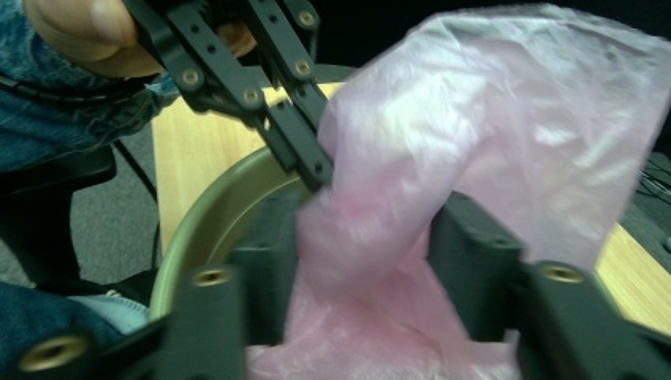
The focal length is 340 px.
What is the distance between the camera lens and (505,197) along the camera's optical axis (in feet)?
0.395

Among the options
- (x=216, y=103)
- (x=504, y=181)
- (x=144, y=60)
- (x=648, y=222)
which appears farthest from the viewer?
(x=648, y=222)

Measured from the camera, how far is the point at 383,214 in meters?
0.095

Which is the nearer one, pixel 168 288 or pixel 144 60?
pixel 168 288

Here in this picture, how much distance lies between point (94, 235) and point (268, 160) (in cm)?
108.4

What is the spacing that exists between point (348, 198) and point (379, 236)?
1.6cm

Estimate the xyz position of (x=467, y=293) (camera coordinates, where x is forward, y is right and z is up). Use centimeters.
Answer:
(7.7, 3.0, -2.3)

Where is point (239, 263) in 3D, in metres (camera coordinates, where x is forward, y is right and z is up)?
(0.072, -0.020, -0.015)

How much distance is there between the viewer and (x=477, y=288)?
73mm

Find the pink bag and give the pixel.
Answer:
(508, 119)

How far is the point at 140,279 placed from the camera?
42.9 cm

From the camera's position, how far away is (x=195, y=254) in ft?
0.525

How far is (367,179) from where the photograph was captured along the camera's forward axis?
9.5 centimetres

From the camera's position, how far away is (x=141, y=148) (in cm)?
126.9

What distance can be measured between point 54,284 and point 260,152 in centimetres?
35.7

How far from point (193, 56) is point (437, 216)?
4.36 inches

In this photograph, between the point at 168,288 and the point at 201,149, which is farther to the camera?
the point at 201,149

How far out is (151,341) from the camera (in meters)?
0.061
